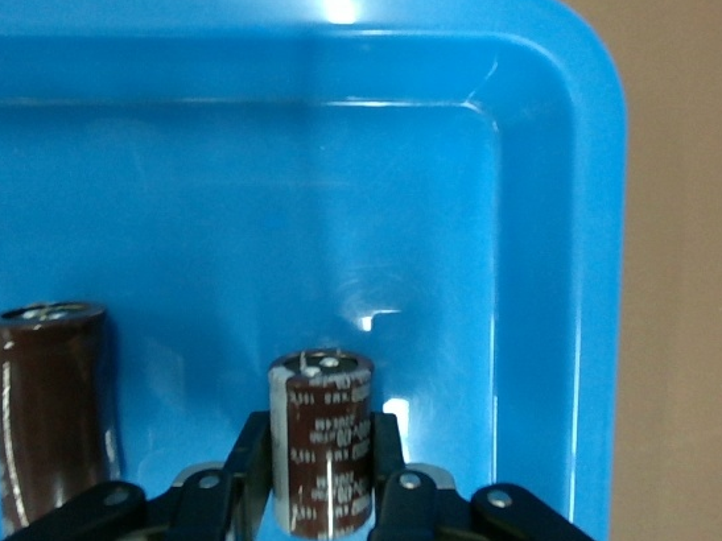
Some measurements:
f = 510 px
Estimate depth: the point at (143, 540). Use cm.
Around 10.6 cm.
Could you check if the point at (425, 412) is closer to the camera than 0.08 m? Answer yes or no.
no
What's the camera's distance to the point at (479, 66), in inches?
Around 5.4 in.
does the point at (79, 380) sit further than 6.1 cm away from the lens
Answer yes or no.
yes
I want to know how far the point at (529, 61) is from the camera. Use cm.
Somewhere near 13.1 cm.
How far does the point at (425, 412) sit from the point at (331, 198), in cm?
Estimated: 7.6 cm.
